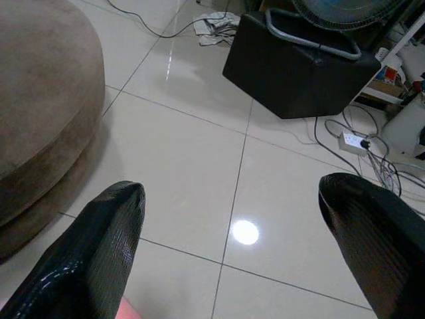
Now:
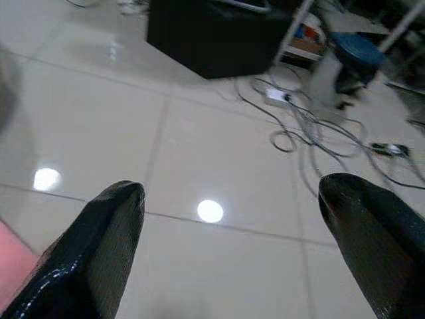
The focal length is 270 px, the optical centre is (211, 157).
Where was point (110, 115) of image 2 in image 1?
[192, 154]
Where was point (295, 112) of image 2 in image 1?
[373, 161]
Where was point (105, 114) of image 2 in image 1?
[187, 153]
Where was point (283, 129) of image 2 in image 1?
hidden
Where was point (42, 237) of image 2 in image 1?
[133, 286]
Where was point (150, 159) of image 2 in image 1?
[231, 206]
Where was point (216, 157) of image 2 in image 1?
[296, 209]
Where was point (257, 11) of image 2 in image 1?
[348, 58]
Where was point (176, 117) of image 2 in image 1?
[255, 161]
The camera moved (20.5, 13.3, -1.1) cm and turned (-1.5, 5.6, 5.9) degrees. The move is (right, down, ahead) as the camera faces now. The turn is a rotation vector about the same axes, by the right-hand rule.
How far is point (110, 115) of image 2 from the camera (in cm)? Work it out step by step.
Match in image 1: (192, 154)
Lens distortion: small
With the camera's turn undone = (192, 154) rotated by (1.5, -5.6, -5.9) degrees = (165, 150)
Parallax in x = 165 - 110 = 55 px
Pixels from centre = 165 - 211 = -46 px
Depth = (focal length * move right - pixels from centre * move ahead) / parallax = (270 * 20.5 - (-46) * (-1.1)) / 55 = (5535 - 50.6) / 55 = 5484.4 / 55 = 99.7 cm
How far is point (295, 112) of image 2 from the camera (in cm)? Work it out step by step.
Match in image 1: (373, 161)
Lens distortion: small
With the camera's turn undone = (373, 161) rotated by (1.5, -5.6, -5.9) degrees = (338, 139)
Parallax in x = 338 - 295 = 43 px
Pixels from centre = 338 - 211 = 127 px
Depth = (focal length * move right - pixels from centre * move ahead) / parallax = (270 * 20.5 - 127 * (-1.1)) / 43 = (5535 - (-139.7)) / 43 = 5674.7 / 43 = 132.0 cm
